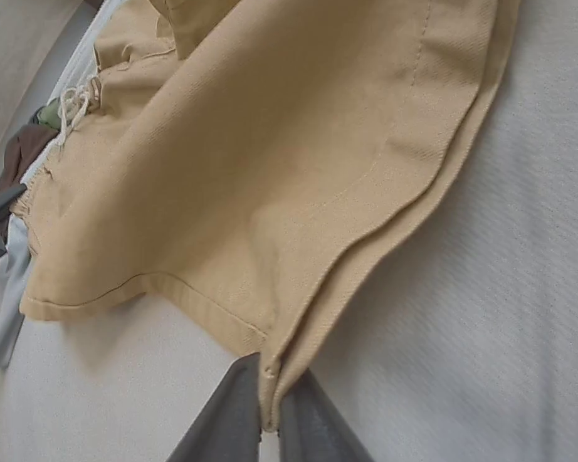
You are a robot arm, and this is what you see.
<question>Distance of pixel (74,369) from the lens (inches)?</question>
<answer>7.5</answer>
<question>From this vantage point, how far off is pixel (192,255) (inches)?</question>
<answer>5.3</answer>
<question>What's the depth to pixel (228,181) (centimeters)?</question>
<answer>12.2</answer>
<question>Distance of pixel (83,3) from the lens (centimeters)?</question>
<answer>94.2</answer>
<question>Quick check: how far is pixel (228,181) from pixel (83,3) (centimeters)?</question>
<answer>143.0</answer>
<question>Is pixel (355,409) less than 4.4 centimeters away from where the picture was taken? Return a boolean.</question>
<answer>False</answer>
